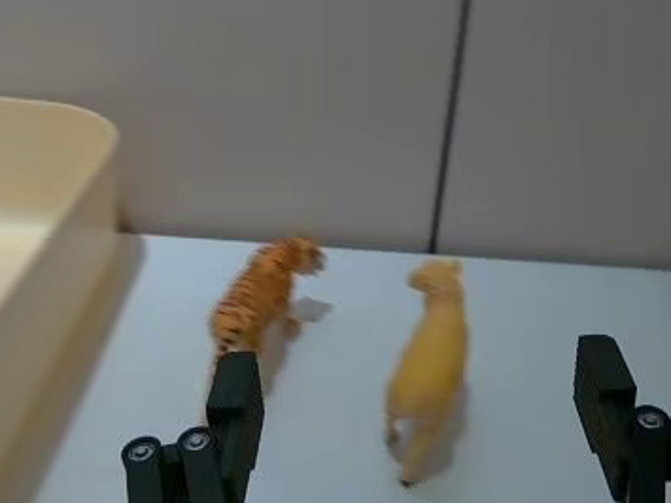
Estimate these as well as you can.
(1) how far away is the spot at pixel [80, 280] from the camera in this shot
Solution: Approx. 39.3 centimeters
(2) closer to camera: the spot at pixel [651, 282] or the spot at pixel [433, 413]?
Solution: The spot at pixel [433, 413]
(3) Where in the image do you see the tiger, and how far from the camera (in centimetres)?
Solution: [263, 292], 35.6 centimeters
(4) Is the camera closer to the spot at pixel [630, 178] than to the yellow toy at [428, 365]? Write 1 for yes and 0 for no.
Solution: 0
